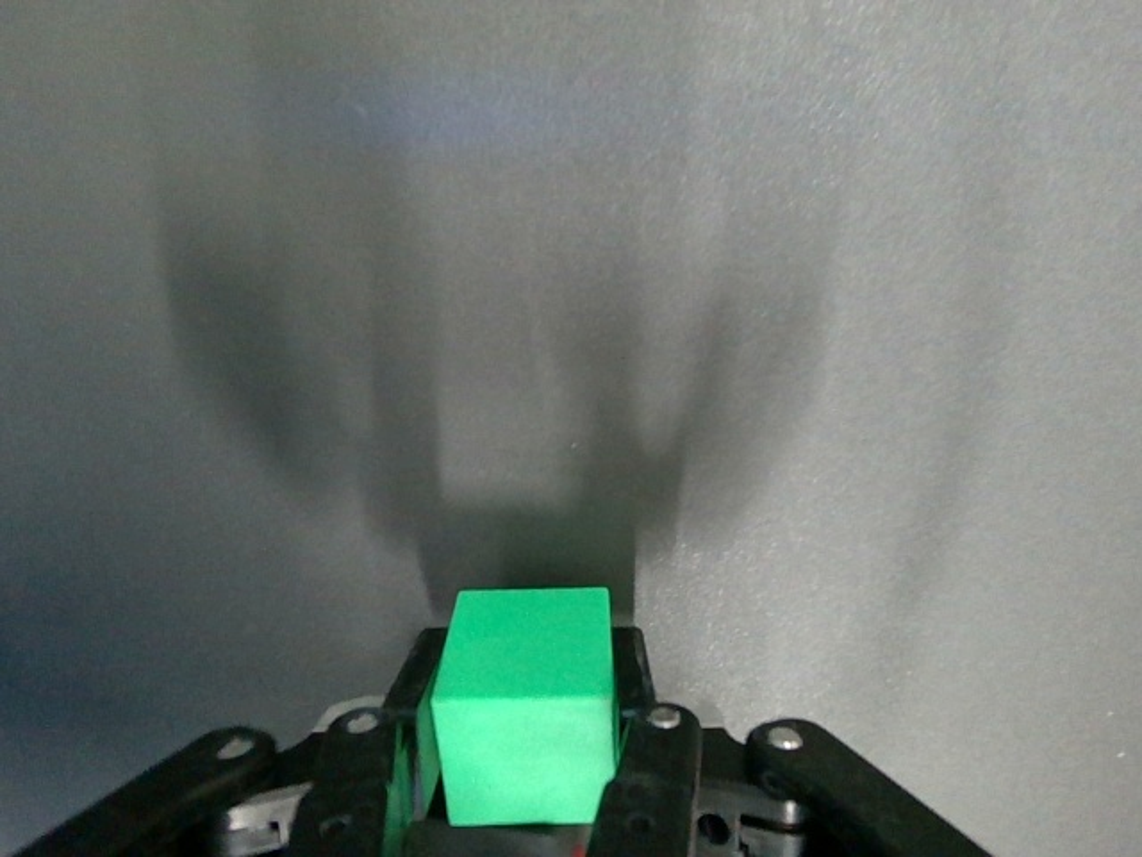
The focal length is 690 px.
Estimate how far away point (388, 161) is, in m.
0.137
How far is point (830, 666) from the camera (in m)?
0.162
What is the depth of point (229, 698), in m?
0.185
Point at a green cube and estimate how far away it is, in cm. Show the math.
Position in the image: (525, 679)
Opposite edges: (521, 589), (525, 821)
Apparent size = sqrt((525 - 521)^2 + (821 - 589)^2) = 232 px
True size: about 4.6 cm
Depth = focal length * true size / apparent size = 690 * 4.6 / 232 = 13.7 cm
